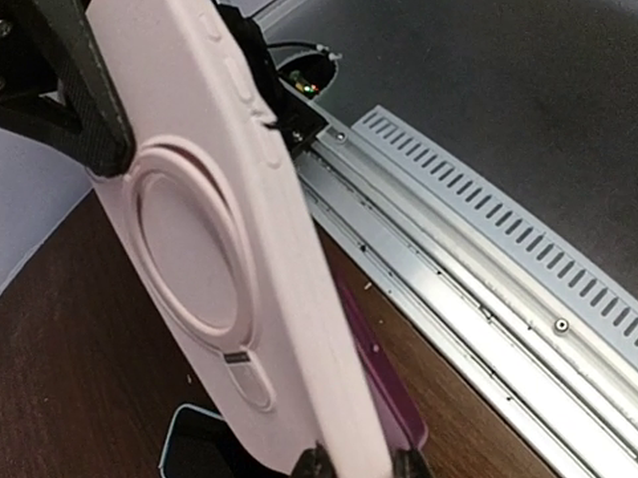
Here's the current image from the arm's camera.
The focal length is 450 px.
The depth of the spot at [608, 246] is 0.289 m.
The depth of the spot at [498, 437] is 0.265 m.
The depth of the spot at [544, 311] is 0.290 m.
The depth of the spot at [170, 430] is 0.355 m.
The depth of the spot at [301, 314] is 0.086 m.
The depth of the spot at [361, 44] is 0.508 m.
